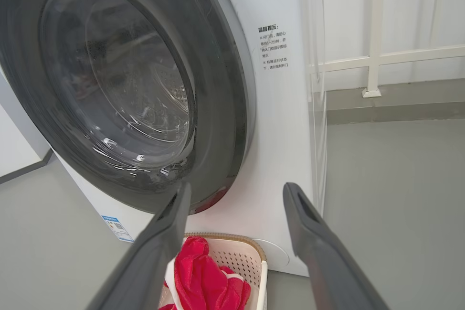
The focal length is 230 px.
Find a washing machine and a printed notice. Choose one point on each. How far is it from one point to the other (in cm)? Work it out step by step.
Washing machine: pixel (160, 75), depth ≈ 39.6 cm
Printed notice: pixel (272, 36), depth ≈ 26.2 cm
Offset in the image plane ≈ 16.6 cm
Depth offset = 39.6 − 26.2 = 13.4 cm
Distance = √(offset in the image plane² + depth offset²) = √(16.6² + 13.4²) = 21.3 cm
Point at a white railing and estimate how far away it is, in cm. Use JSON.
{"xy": [378, 58], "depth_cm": 101.6}
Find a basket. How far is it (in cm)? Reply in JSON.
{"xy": [236, 253], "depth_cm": 52.3}
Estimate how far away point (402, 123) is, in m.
0.973
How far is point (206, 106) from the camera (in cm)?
29.8
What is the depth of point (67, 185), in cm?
128.7
